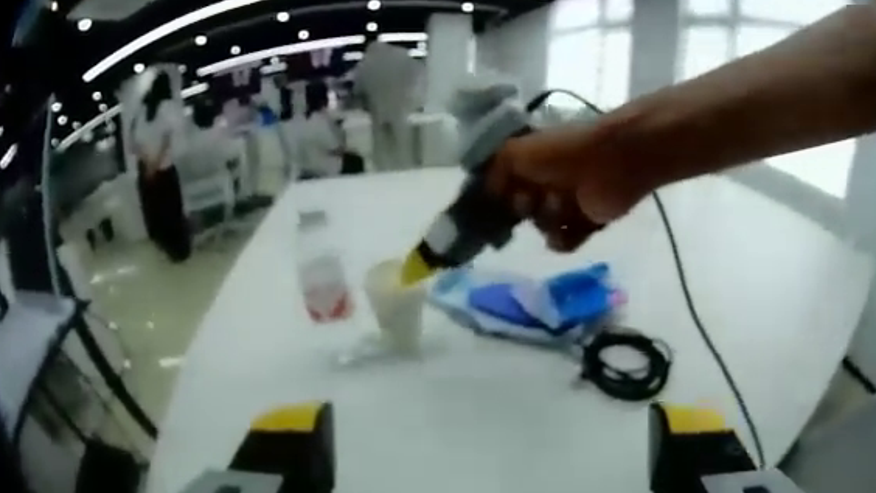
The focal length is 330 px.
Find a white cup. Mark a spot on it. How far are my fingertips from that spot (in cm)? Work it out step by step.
Where the fingertips would meet: at (479, 398), depth: about 12.4 cm
White cup: at (396, 302), depth: about 32.7 cm
Ahead = object depth - fingertip depth = 32.7 - 12.4 = 20.3 cm
Right of the fingertips: about -8.8 cm
Down from the fingertips: about -1.9 cm
Total distance = sqrt(ahead^2 + right^2 + down^2) = sqrt(20.3^2 + (-8.8)^2 + (-1.9)^2) = 22.2 cm
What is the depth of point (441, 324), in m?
0.402
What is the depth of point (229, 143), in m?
1.984
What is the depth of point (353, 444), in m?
0.247
